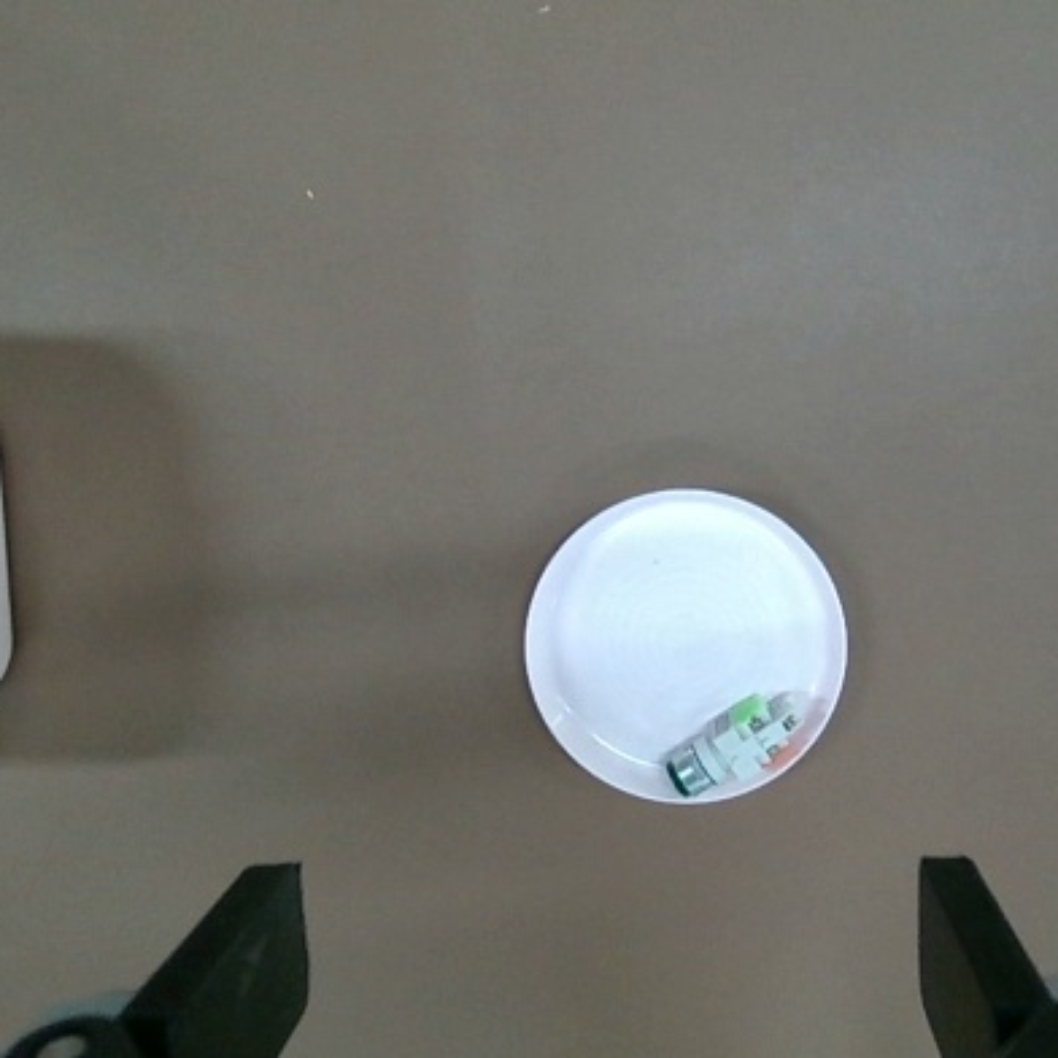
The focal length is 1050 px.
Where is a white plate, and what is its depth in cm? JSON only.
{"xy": [684, 605], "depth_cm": 61.2}
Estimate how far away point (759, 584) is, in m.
0.609
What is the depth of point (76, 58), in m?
0.586
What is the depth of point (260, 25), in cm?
58.2
